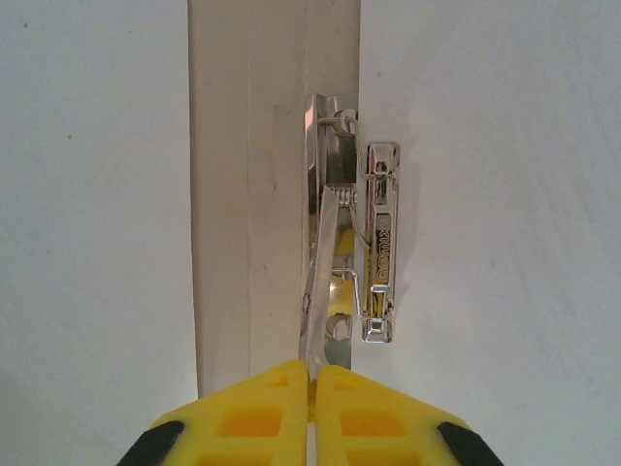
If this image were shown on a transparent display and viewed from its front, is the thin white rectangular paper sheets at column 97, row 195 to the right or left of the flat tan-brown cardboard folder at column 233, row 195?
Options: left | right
left
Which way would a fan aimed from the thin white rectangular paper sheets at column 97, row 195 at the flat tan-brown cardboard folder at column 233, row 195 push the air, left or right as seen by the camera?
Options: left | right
right
